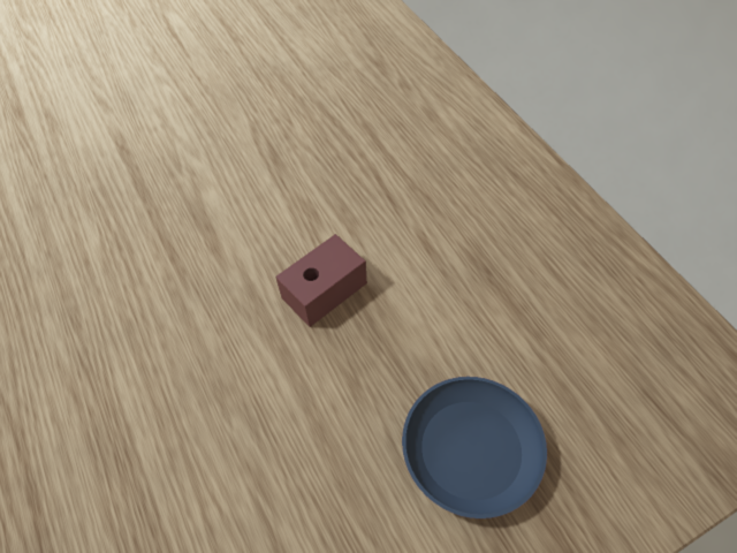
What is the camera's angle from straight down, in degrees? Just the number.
33
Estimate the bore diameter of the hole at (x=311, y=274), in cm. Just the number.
1.4
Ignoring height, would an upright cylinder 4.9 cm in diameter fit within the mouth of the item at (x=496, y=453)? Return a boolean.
true
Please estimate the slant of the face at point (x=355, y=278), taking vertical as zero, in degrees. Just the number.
0
